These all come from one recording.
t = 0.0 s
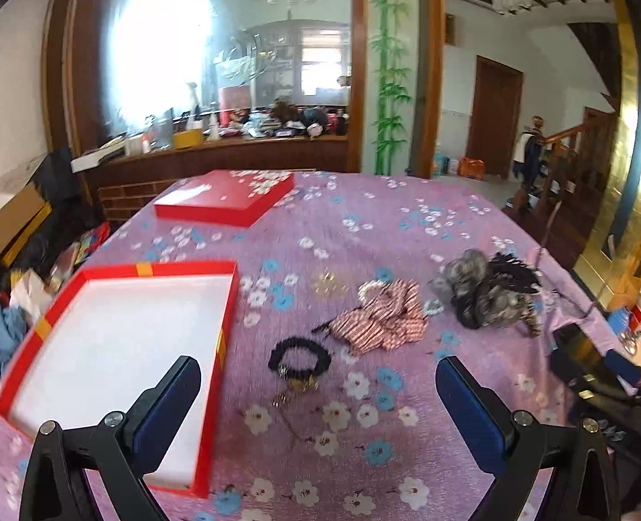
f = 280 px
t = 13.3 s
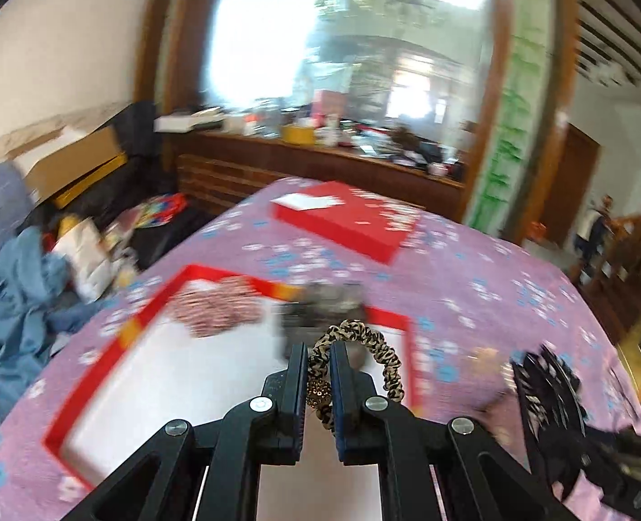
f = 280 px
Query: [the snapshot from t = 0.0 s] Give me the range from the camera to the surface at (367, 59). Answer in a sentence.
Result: From where the picture was taken, the surface at (367, 59) is about 69.9 centimeters away.
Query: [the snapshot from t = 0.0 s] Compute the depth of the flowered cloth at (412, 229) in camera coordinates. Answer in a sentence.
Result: The camera sees the flowered cloth at (412, 229) at a depth of 48.6 centimeters.
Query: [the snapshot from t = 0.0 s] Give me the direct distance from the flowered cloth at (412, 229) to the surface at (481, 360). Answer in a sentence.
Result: The surface at (481, 360) lies at a distance from the flowered cloth at (412, 229) of about 29.2 centimeters.
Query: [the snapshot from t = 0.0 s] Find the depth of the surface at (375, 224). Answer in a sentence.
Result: By my estimate, the surface at (375, 224) is 49.4 centimeters from the camera.
